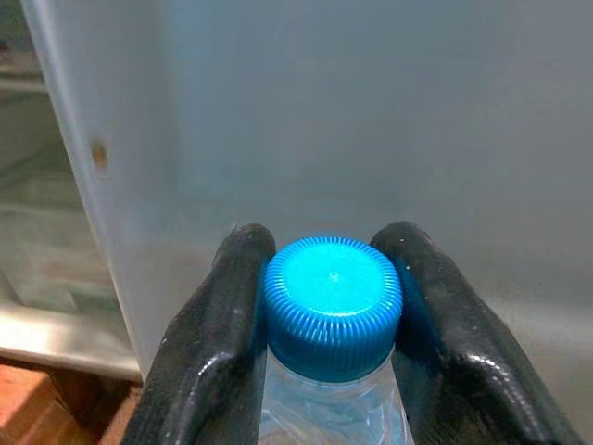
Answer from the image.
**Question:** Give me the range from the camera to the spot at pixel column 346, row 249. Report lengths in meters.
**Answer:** 0.083

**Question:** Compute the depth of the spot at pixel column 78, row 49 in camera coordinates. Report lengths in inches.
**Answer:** 7.4

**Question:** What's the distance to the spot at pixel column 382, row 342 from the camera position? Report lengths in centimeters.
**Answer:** 7.1

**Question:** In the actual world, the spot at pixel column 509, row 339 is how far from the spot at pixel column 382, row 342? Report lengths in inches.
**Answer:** 0.9

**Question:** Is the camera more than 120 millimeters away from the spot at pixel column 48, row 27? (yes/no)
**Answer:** Yes.

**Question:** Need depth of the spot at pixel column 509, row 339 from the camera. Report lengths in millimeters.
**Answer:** 61

